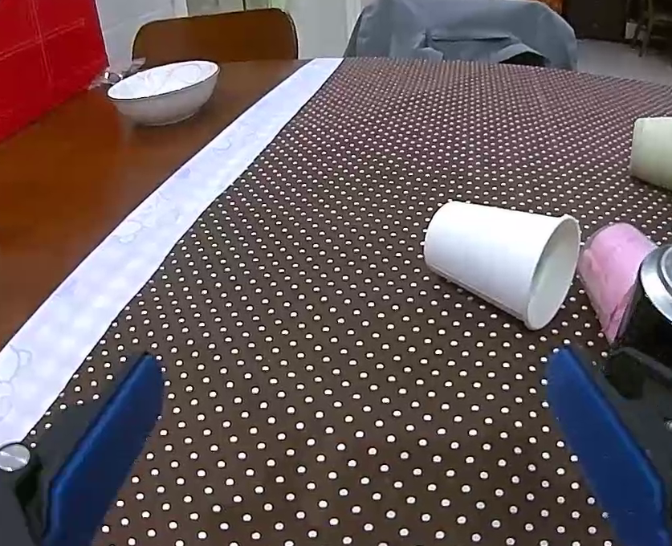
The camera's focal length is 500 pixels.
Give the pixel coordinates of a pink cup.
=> x=613, y=282
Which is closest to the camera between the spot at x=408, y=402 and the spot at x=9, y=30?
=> It looks like the spot at x=408, y=402 is nearer.
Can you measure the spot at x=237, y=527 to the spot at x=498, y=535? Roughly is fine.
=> Looks like 12 centimeters.
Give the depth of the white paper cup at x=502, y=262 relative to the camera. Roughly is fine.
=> About 28 centimeters.
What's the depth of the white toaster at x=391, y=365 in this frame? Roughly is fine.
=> The camera can't see the white toaster from here.
